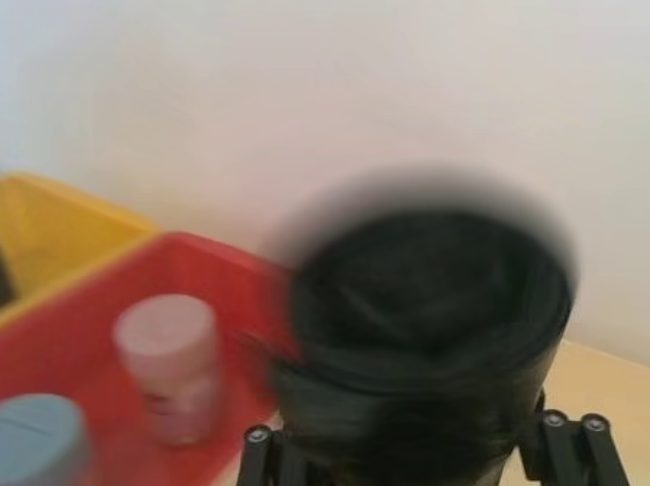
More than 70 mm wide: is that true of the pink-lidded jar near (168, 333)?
no
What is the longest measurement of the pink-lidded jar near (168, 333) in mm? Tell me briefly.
Best guess, 90 mm.
